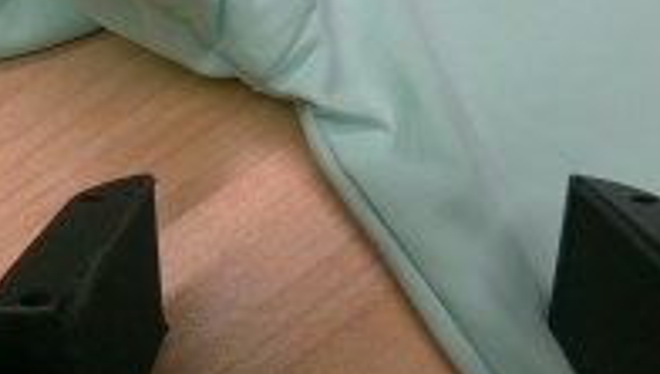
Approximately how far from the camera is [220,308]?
0.350ft

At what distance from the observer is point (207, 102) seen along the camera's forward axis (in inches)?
4.84

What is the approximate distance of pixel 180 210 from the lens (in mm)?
115

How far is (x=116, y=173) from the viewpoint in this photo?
0.118 metres

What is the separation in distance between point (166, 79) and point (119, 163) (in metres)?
0.018

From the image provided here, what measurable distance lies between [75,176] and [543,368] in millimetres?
77

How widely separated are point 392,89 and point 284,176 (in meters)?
0.023

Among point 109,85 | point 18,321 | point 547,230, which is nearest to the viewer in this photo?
point 18,321

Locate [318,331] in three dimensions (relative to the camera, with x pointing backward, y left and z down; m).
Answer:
(-0.105, 0.002, 0.021)

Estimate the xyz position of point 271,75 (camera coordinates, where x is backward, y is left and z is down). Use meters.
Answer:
(-0.110, 0.009, -0.016)

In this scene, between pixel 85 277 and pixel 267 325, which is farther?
pixel 267 325

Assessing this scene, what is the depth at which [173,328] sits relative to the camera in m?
0.105

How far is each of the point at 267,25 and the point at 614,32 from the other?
61 mm

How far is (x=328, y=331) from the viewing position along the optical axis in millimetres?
106

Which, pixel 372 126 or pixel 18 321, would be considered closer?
pixel 18 321

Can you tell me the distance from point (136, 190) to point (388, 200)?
42mm

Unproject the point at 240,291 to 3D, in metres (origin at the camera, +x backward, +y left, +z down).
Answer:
(-0.108, 0.013, 0.016)

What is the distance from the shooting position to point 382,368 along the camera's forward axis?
0.103m

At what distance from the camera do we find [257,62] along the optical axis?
10.9 cm

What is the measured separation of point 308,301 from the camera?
0.354ft

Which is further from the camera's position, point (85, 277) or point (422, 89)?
point (422, 89)

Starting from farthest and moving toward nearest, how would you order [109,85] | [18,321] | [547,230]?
[109,85]
[547,230]
[18,321]
